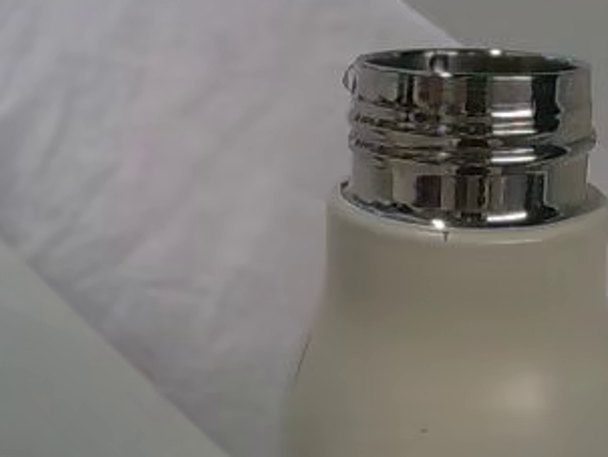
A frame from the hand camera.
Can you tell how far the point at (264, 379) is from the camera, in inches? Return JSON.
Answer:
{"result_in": 23.5}
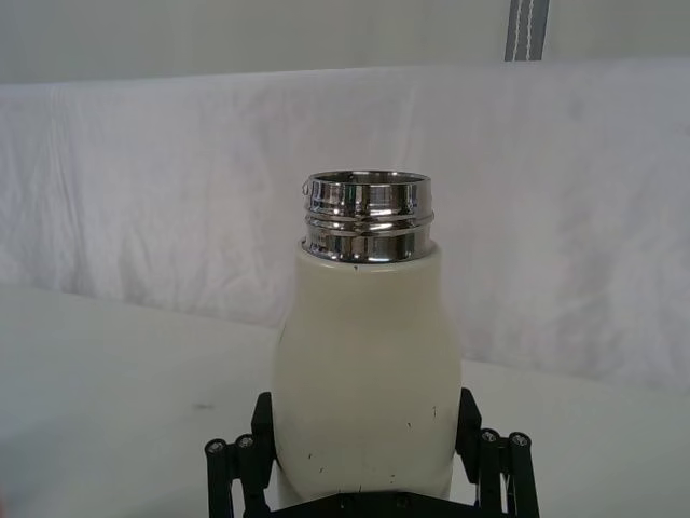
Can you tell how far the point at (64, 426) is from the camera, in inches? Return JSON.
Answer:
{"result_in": 14.0}
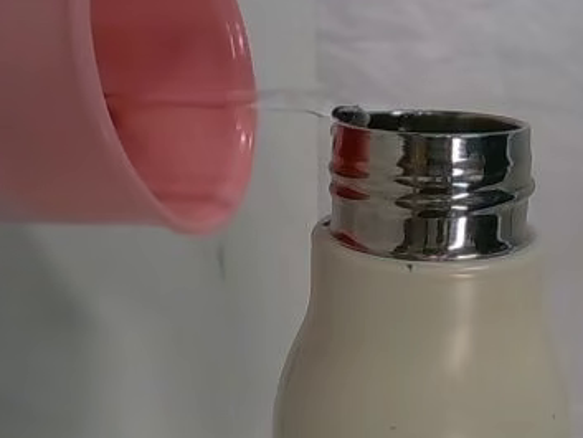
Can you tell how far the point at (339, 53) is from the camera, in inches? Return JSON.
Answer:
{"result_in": 23.0}
